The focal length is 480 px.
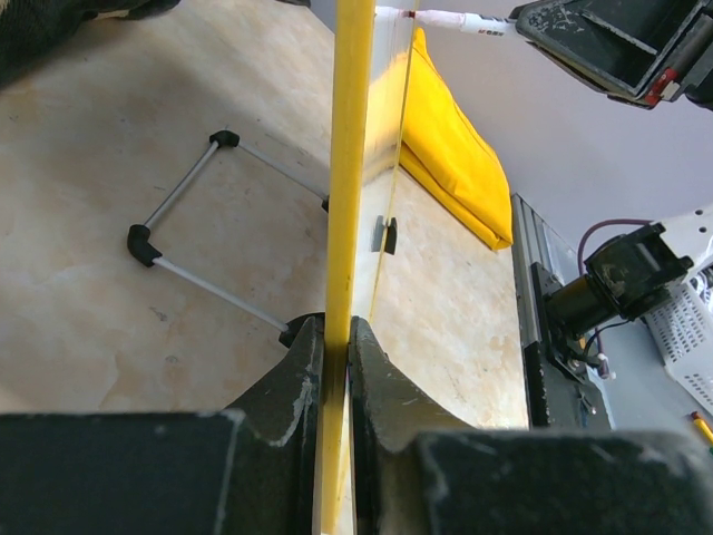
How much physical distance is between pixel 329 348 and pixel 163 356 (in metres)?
0.142

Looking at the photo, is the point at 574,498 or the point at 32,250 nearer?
the point at 574,498

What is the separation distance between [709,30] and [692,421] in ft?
2.412

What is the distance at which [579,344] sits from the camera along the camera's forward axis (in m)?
0.609

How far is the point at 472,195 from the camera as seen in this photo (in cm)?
61.4

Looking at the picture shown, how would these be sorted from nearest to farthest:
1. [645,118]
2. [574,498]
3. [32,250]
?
1. [574,498]
2. [32,250]
3. [645,118]

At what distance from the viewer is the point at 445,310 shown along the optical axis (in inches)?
17.91

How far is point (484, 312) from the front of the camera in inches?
20.13

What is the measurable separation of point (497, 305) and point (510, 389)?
11.3 centimetres

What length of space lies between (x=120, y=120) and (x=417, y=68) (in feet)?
1.376

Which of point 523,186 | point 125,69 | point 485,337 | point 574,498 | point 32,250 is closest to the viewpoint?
point 574,498

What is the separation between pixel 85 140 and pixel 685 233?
572 mm

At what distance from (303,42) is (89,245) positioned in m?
0.462

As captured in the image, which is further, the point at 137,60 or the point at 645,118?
the point at 645,118

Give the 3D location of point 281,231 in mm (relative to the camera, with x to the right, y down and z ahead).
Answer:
(-55, -27, 352)

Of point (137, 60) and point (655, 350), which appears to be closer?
point (137, 60)

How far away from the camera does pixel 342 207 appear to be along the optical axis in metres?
0.101

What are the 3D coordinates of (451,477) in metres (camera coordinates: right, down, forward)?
(0.008, 0.017, 0.038)

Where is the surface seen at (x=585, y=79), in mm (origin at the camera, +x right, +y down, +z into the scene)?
(138, -114, 295)

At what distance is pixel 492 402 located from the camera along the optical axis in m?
0.418

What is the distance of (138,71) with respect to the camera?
13.55 inches

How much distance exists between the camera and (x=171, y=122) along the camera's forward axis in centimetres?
33.7

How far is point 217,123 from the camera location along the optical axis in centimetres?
37.7
